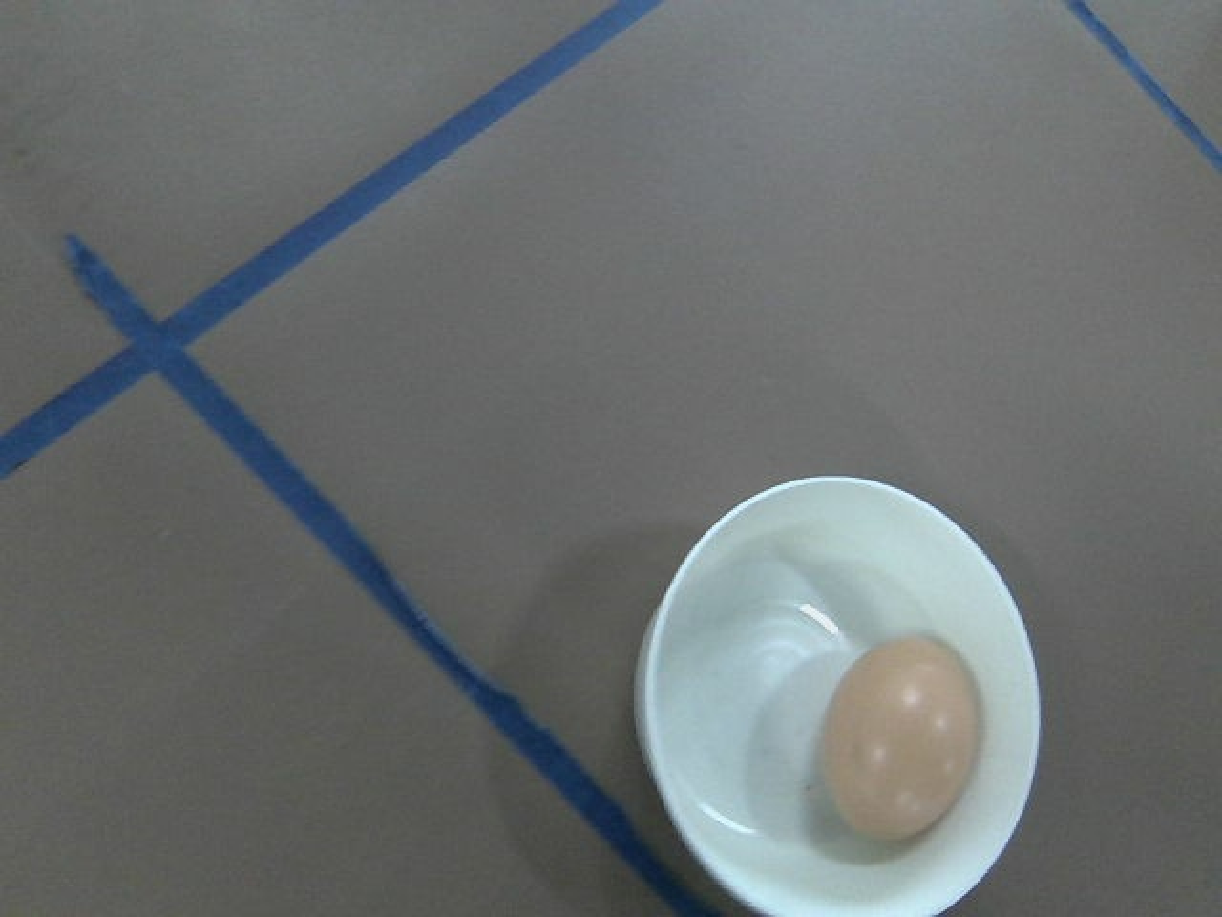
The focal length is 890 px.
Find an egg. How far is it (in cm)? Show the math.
Position in the image: (902, 726)
Edge pixels: (900, 640), (900, 839)
Size in the image = 839 − 640 = 199 px
Physical size ≈ 5.9 cm
Distance from the camera = focal length × physical size ÷ size in the image = 890 × 5.9 ÷ 199 = 26.4 cm
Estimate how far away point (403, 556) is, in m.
0.261
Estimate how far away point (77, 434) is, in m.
0.244
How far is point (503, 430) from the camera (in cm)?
28.0
